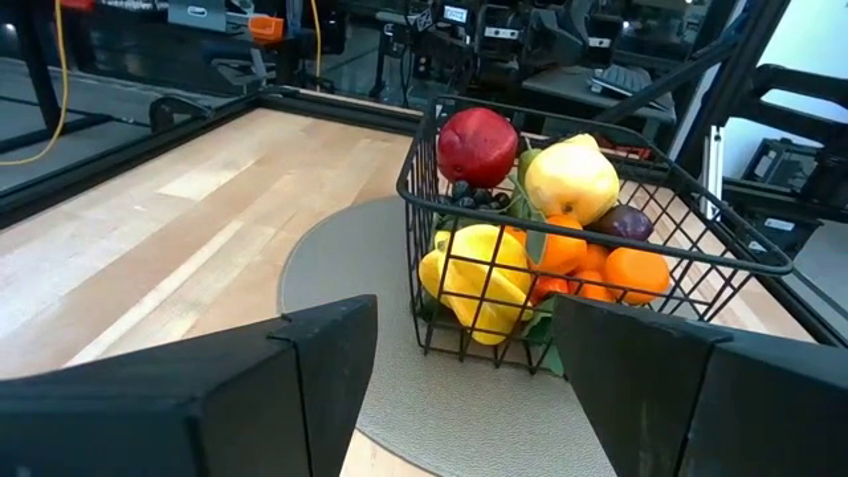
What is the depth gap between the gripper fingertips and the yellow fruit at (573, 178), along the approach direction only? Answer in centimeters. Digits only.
25.2
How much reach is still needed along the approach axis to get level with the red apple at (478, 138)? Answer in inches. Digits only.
13.8
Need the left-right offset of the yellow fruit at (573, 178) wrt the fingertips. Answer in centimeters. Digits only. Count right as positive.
+10.7
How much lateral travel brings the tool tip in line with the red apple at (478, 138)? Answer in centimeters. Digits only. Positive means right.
+4.0
